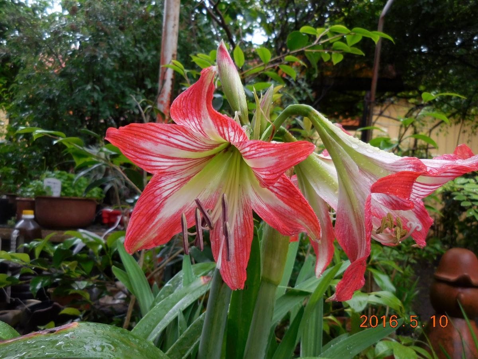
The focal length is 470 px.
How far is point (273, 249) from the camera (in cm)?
33.9
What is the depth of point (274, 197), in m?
0.346
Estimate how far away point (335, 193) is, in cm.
33.9
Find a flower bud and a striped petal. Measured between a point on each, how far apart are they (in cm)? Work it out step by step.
Flower bud: pixel (231, 83), depth ≈ 33.6 cm
Striped petal: pixel (164, 148), depth ≈ 34.2 cm
Gap across the image ≈ 6.7 cm
Depth gap = 34.2 − 33.6 = 0.6 cm
Total distance = √(gap across the image² + depth gap²) = √(6.7² + 0.6²) = 6.7 cm
